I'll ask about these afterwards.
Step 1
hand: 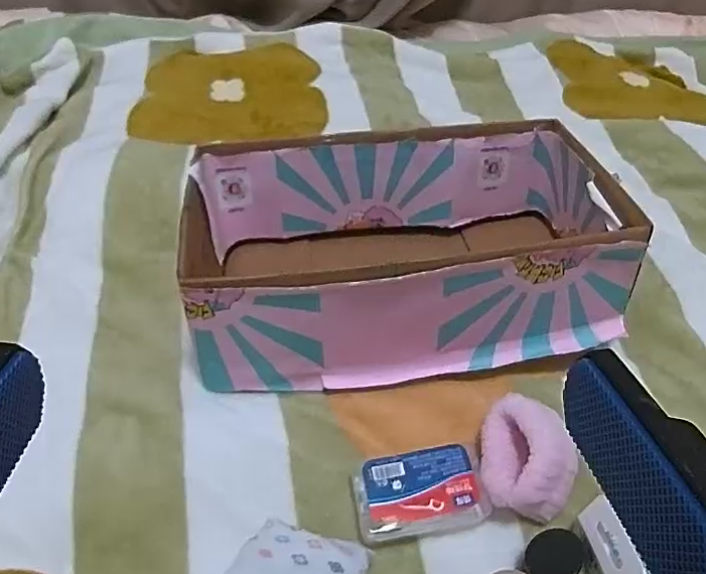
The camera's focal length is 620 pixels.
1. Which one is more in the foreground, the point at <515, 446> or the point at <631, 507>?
point at <631, 507>
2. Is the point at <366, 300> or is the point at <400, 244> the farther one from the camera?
point at <400, 244>
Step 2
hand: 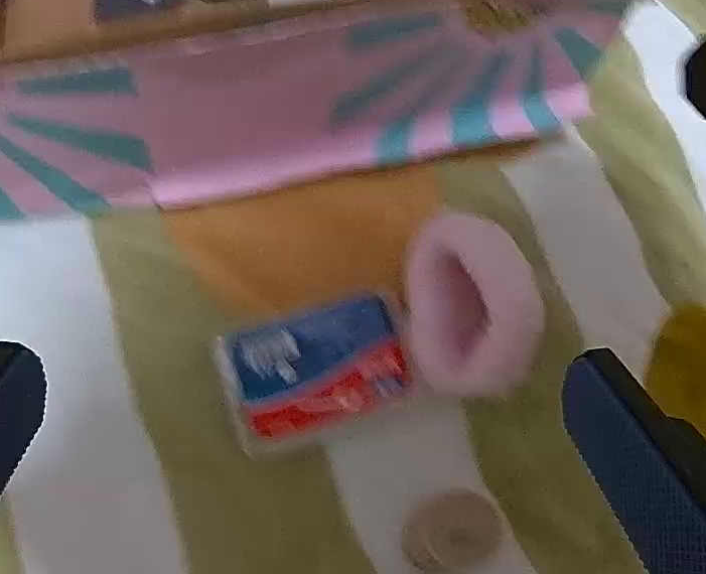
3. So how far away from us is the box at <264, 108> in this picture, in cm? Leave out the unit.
23
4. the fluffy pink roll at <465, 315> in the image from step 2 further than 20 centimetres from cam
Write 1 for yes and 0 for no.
1
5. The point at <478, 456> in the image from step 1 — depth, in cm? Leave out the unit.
37
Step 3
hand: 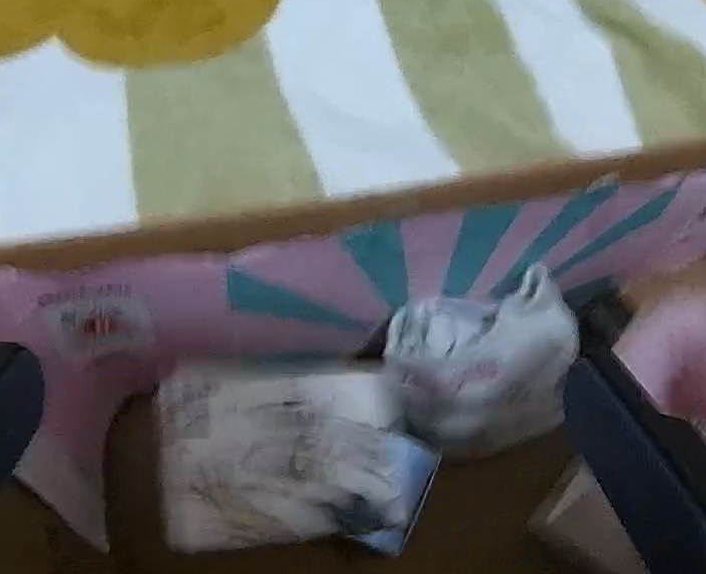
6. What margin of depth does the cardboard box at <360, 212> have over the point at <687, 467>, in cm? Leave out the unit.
7
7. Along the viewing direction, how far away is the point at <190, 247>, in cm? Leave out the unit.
14
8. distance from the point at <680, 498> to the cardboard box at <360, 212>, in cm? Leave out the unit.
10
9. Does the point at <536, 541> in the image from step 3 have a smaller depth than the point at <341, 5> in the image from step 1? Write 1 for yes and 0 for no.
1
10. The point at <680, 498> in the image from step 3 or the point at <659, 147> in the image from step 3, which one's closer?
point at <680, 498> in the image from step 3
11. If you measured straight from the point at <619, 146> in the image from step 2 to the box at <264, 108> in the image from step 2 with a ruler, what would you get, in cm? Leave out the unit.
22
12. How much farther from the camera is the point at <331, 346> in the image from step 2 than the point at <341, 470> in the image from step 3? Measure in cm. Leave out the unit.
6
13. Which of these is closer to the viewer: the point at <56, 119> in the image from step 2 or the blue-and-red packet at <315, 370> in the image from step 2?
point at <56, 119> in the image from step 2
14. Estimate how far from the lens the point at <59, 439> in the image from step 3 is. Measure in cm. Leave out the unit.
16
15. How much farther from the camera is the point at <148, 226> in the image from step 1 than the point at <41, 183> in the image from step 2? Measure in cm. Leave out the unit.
31
